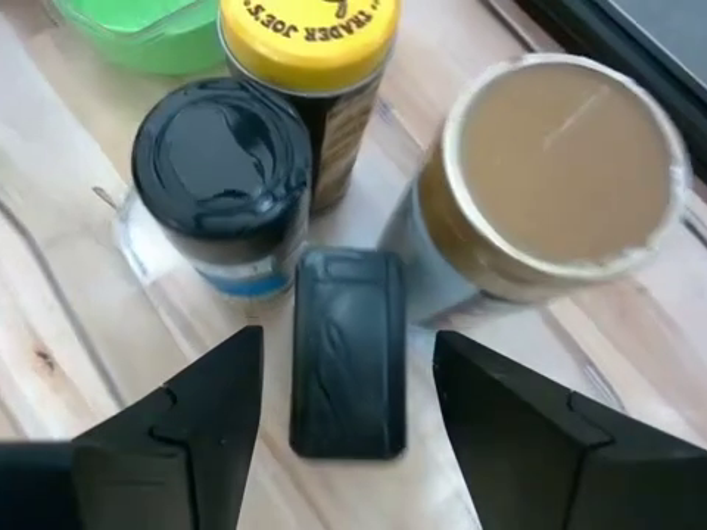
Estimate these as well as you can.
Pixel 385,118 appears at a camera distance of 24.8 cm.
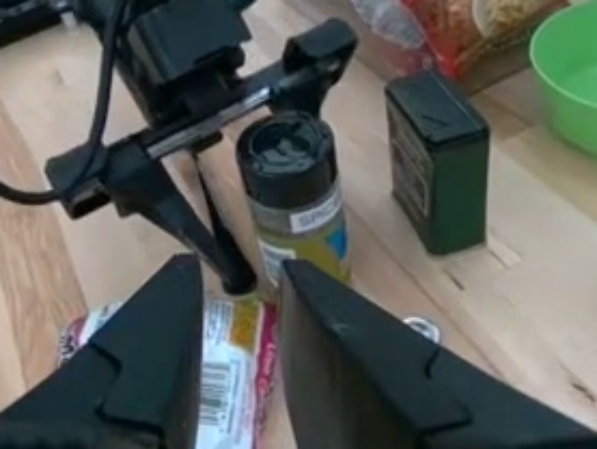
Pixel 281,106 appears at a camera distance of 37.8 cm.
